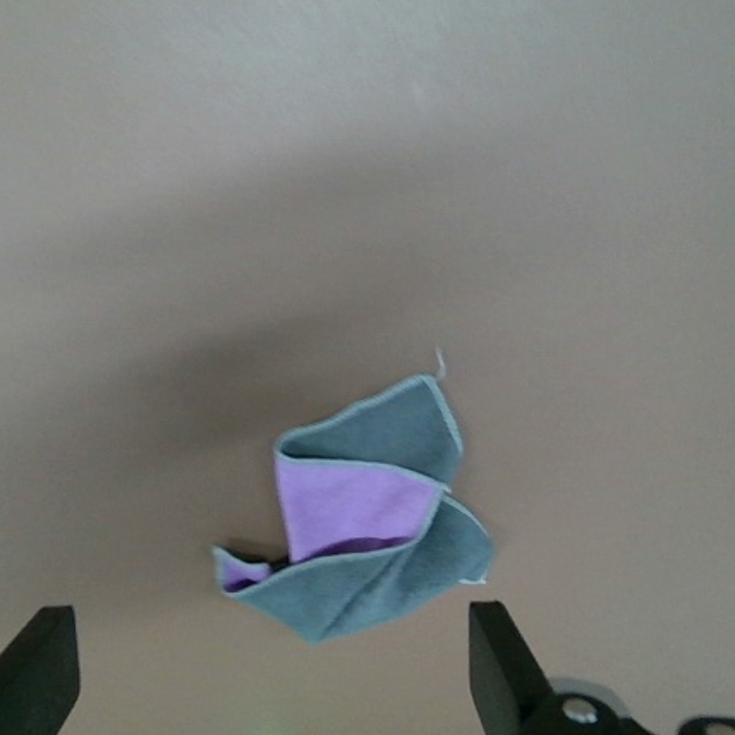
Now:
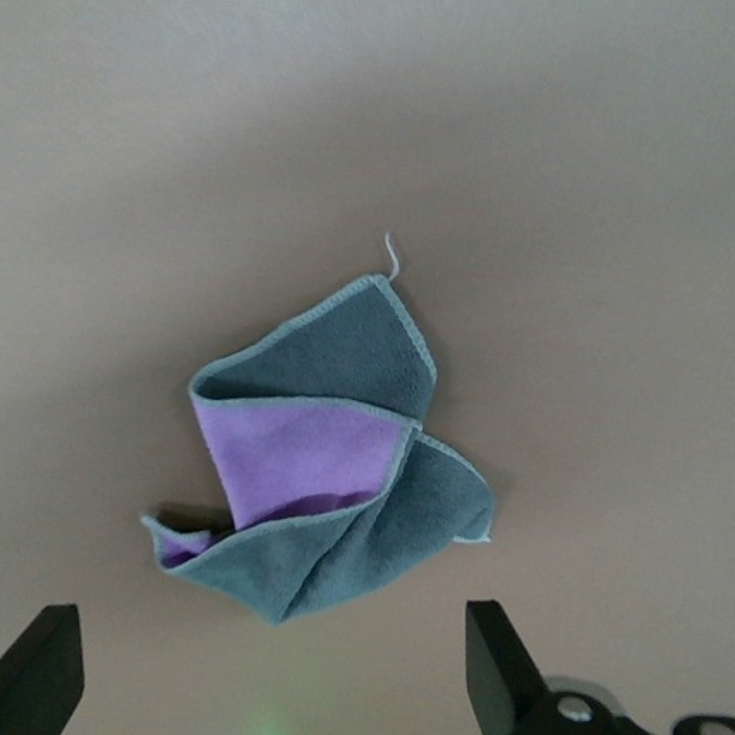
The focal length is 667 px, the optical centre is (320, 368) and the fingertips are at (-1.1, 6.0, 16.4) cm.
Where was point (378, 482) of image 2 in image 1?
[413, 530]
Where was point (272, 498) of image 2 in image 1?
[324, 539]
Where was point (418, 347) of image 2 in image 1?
[451, 430]
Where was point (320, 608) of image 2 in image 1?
[353, 630]
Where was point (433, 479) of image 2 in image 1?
[451, 531]
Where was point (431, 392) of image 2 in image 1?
[458, 464]
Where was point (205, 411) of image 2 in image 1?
[284, 466]
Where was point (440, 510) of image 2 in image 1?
[455, 555]
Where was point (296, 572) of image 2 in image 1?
[340, 599]
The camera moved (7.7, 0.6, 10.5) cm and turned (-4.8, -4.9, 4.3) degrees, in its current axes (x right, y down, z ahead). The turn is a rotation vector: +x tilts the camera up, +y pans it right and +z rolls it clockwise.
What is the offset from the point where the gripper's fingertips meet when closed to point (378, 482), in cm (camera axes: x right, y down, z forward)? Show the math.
Match in image 1: (413, 530)
Lens distortion: small
Corrected for the turn = (413, 530) rotated by (4.8, 4.9, -4.3) degrees = (480, 465)
Parallax in x = 480 - 378 = 102 px
Pixels from centre = 480 - 320 = 160 px
Depth = (focal length · move right - pixels from centre · move ahead) / parallax = (667 · 7.7 - 160 · 10.5) / 102 = (5135.9 - 1680) / 102 = 3455.9 / 102 = 33.9 cm
Right of the camera = (x - centre x) · depth / focal length = (378 - 320) · 33.9 / 667 = 2.9 cm
Down from the camera = (y - centre y) · depth / focal length = (482 - 368) · 33.9 / 667 = 5.8 cm
Offset = (right, down, depth) - fingertips = (2.9, 5.8, 33.9) - (-1.1, 6.0, 16.4) = (4.0, -0.2, 17.5) cm
If I closed now, would that point be between the fingertips? no
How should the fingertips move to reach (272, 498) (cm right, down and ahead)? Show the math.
Match in image 1: (324, 539)
Lens distortion: small
Corrected for the turn = (324, 539) rotated by (4.8, 4.9, -4.3) degrees = (391, 478)
Parallax in x = 391 - 272 = 119 px
Pixels from centre = 391 - 320 = 71 px
Depth = (focal length · move right - pixels from centre · move ahead) / parallax = (667 · 7.7 - 71 · 10.5) / 119 = (5135.9 - 745.5) / 119 = 4390.4 / 119 = 36.9 cm
Right of the camera = (x - centre x) · depth / focal length = (272 - 320) · 36.9 / 667 = -2.7 cm
Down from the camera = (y - centre y) · depth / focal length = (498 - 368) · 36.9 / 667 = 7.2 cm
Offset = (right, down, depth) - fingertips = (-2.7, 7.2, 36.9) - (-1.1, 6.0, 16.4) = (-1.6, 1.2, 20.5) cm
If I closed now, would that point be between the fingertips? no
